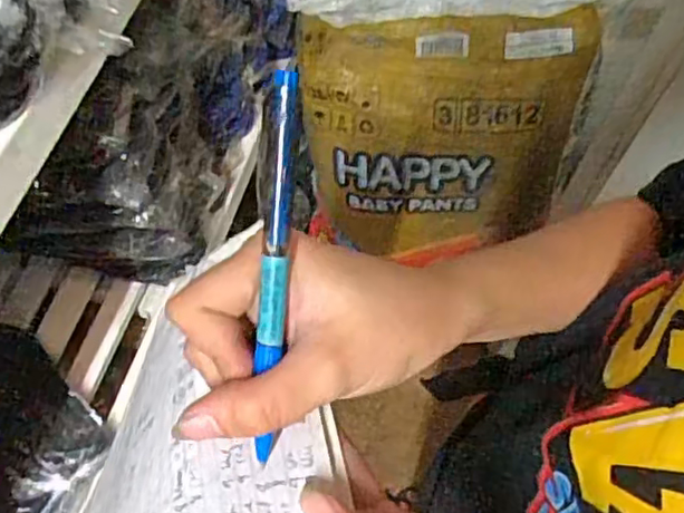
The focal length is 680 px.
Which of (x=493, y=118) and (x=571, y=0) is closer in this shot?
(x=571, y=0)

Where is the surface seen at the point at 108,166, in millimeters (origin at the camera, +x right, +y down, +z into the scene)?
(-219, -84, 631)

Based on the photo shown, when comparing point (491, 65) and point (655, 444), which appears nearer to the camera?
point (655, 444)

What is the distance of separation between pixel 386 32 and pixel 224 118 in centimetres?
25.8

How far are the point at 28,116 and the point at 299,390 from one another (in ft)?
1.155

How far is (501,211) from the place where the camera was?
1.118 m

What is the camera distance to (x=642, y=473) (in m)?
0.238

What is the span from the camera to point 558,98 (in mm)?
979

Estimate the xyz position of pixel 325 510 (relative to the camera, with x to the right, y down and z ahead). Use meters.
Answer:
(-0.006, 0.087, 0.233)

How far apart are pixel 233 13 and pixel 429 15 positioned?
0.267m

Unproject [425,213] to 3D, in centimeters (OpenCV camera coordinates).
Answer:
(13.9, -7.1, 112.3)

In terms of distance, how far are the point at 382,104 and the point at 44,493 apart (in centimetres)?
67.6

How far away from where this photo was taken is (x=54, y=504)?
0.732m

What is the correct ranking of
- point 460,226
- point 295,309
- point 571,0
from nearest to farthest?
point 295,309
point 571,0
point 460,226

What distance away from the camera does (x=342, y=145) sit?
1067 mm

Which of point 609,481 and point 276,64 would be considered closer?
point 609,481

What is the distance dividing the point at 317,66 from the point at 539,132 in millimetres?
349

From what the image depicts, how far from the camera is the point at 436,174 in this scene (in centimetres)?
107.3

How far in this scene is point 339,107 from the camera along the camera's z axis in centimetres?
101.8

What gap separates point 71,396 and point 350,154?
0.545 meters

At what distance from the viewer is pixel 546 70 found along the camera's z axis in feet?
3.155

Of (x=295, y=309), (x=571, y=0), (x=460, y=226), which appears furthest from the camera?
(x=460, y=226)

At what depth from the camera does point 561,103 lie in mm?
981
